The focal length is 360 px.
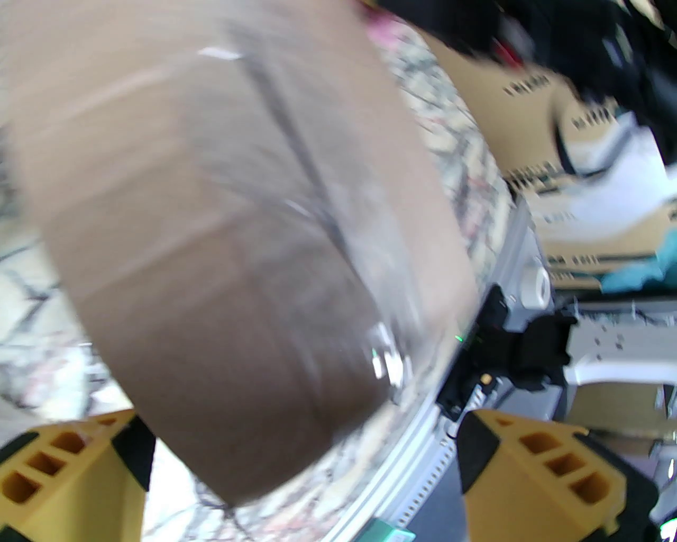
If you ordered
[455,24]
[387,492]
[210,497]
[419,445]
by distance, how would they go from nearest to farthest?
[455,24] → [210,497] → [387,492] → [419,445]

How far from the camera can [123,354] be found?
0.210 feet

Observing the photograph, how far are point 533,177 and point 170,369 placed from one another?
641 millimetres

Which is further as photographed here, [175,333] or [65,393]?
[65,393]

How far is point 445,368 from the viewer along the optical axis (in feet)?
1.29

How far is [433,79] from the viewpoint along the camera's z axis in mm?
415

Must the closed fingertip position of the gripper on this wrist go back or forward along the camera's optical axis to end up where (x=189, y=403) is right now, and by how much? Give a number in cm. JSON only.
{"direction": "back", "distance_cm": 2.1}

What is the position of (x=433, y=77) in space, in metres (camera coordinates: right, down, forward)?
(0.175, -0.253, 0.416)

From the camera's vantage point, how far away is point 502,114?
0.47 metres

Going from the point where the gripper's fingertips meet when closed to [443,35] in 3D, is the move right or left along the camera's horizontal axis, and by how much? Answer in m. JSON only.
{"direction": "right", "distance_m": 0.058}

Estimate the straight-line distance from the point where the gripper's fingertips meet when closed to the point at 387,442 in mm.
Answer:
301

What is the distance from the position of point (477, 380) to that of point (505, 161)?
377mm

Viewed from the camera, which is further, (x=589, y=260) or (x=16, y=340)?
(x=589, y=260)

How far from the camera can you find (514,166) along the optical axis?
20.68 inches

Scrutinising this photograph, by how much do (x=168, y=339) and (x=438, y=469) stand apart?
461 mm

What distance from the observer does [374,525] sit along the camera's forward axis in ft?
1.05

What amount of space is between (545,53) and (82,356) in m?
0.29

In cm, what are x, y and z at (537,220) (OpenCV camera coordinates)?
(44.4, -7.6, 56.5)

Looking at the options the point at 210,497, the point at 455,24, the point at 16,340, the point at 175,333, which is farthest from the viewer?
the point at 210,497

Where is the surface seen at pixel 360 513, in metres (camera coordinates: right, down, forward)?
(0.060, 0.286, 0.314)

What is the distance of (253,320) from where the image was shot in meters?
0.08

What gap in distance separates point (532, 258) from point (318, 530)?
22.55 inches

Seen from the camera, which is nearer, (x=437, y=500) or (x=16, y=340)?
(x=16, y=340)

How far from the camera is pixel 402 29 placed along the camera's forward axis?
1.284 feet

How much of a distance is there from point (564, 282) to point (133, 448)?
31.64 inches

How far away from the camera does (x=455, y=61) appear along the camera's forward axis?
45.7cm

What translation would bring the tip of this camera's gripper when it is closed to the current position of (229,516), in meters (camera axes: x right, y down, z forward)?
(-0.062, 0.176, 0.144)
